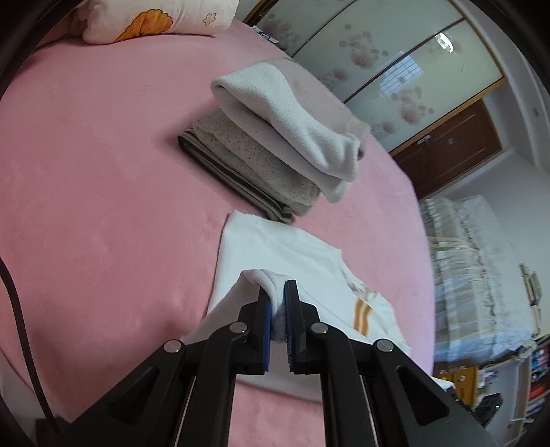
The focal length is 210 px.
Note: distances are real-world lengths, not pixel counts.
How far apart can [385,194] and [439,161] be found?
89.52 inches

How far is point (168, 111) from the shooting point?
0.283m

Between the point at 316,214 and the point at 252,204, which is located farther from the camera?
the point at 316,214

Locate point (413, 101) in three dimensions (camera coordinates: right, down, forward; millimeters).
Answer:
(1310, -1238, 1380)

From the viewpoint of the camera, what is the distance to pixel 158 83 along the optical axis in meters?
0.292

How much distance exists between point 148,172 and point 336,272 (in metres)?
0.325

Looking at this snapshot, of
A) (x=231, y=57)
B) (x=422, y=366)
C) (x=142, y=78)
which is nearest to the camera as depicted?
(x=142, y=78)

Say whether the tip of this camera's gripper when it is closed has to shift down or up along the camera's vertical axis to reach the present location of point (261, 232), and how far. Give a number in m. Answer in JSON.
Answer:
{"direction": "up", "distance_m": 0.036}

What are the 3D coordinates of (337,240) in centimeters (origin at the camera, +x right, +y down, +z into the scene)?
(12.6, 1.5, 40.9)

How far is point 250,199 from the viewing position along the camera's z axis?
310 millimetres

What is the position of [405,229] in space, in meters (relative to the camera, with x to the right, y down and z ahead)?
(0.540, -0.017, 0.752)

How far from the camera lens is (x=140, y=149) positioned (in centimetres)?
22.7

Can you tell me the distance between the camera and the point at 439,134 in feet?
5.966

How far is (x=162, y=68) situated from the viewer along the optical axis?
31.5 cm

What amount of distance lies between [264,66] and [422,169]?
9.504 ft

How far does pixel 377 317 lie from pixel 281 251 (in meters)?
0.263

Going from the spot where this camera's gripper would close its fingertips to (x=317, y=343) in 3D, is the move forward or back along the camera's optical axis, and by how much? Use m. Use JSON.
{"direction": "back", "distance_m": 0.062}

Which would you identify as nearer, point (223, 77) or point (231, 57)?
point (223, 77)

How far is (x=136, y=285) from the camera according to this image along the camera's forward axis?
17.2 centimetres

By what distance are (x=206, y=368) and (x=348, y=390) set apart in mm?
42

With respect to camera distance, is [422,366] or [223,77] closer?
[223,77]

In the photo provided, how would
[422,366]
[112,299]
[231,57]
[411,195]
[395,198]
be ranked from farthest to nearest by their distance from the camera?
[411,195]
[395,198]
[231,57]
[422,366]
[112,299]

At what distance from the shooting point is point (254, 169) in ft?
0.949

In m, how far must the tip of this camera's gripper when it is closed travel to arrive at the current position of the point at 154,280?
0.133

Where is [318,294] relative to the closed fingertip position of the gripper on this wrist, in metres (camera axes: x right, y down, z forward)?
(0.068, 0.058, 0.178)

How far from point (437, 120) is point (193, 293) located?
234.3 cm

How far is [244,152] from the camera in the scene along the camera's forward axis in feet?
0.897
